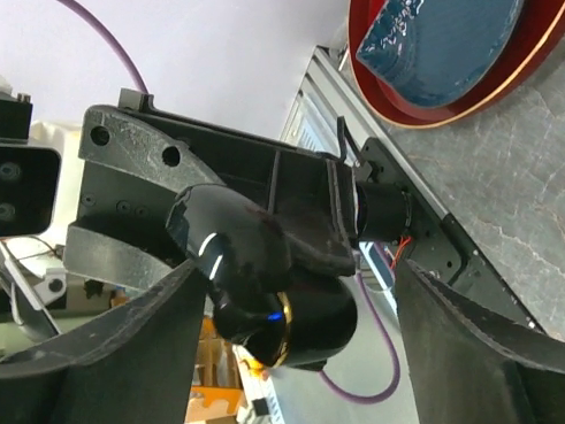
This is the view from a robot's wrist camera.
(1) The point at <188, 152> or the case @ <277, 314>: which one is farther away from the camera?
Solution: the point at <188, 152>
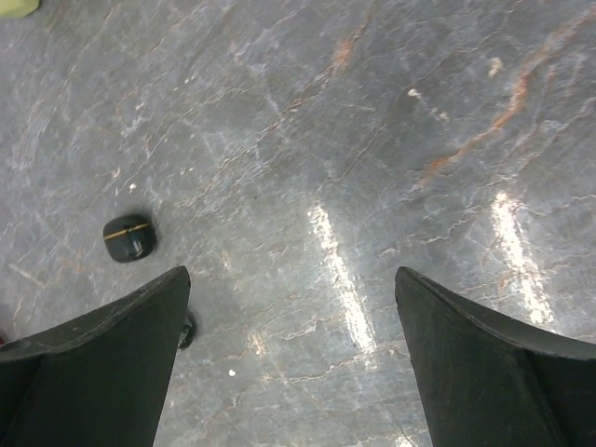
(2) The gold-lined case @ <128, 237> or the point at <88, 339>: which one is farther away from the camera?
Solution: the gold-lined case @ <128, 237>
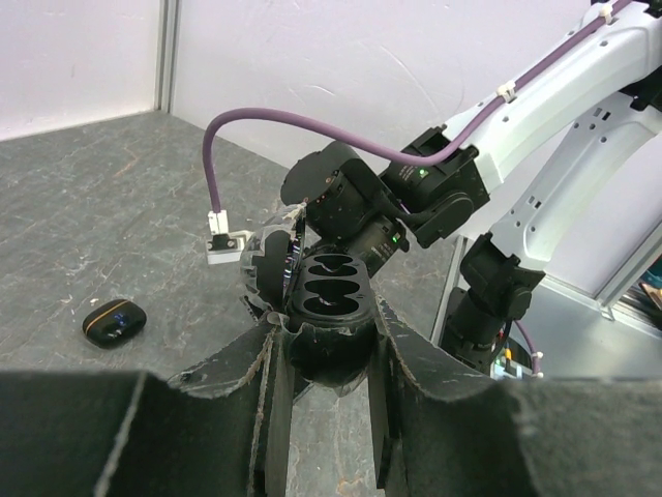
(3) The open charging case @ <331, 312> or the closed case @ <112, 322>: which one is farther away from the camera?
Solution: the closed case
